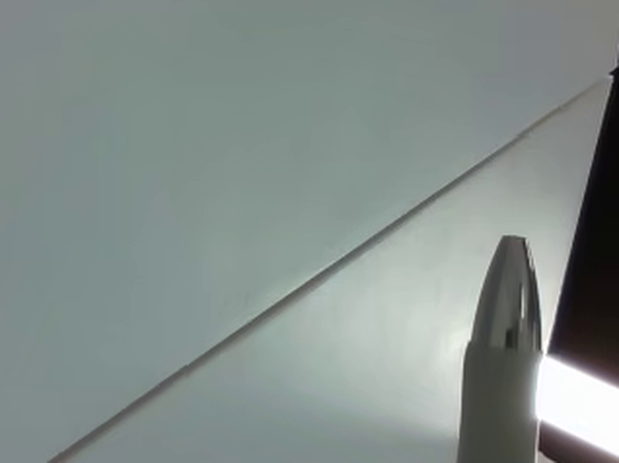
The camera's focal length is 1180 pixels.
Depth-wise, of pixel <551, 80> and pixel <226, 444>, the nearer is pixel <226, 444>.
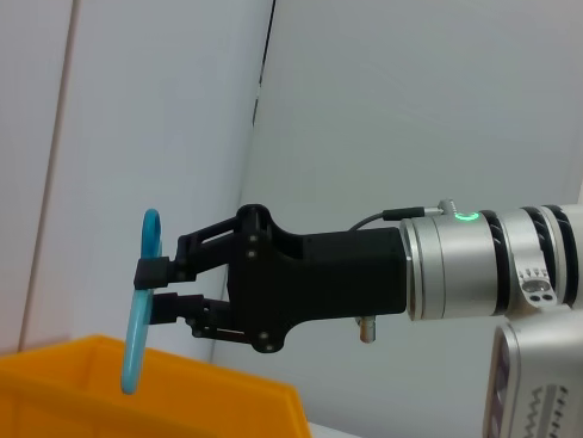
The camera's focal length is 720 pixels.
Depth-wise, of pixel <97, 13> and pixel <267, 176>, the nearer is pixel <97, 13>.
